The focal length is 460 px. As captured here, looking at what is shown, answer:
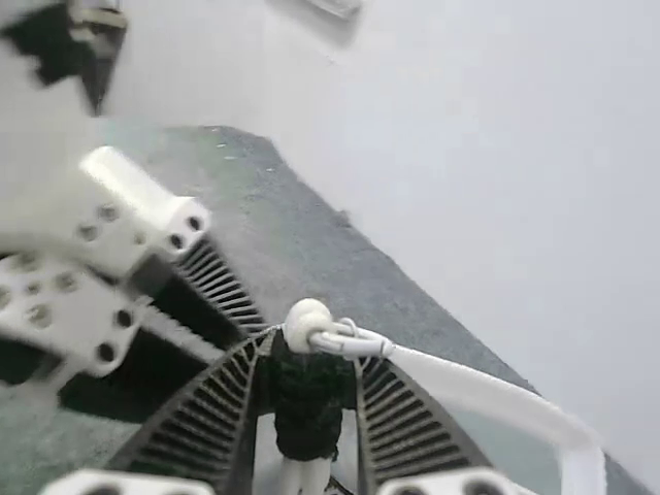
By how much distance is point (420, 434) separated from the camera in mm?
87

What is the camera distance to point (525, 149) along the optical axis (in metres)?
0.478

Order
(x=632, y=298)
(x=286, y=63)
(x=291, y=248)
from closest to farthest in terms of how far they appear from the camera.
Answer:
(x=632, y=298) < (x=291, y=248) < (x=286, y=63)

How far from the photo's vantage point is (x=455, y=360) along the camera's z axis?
0.493 metres

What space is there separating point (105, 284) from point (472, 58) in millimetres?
482

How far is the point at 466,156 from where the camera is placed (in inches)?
20.44

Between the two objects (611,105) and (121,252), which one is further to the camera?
(611,105)

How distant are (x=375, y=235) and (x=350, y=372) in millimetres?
505

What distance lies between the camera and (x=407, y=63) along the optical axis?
563 mm

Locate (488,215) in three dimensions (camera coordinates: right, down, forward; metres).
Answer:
(0.162, -0.036, 0.508)

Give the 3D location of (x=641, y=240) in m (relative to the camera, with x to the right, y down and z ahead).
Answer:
(0.271, -0.007, 0.419)

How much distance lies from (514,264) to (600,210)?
0.097m

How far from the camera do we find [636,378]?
43.0cm

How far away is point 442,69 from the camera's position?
53.3 cm

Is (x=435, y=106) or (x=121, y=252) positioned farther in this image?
(x=435, y=106)

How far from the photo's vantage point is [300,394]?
4.47 inches

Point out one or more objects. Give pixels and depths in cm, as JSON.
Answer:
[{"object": "white bead", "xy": [306, 325], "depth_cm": 11.4}]

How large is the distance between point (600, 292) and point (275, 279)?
31.9 cm
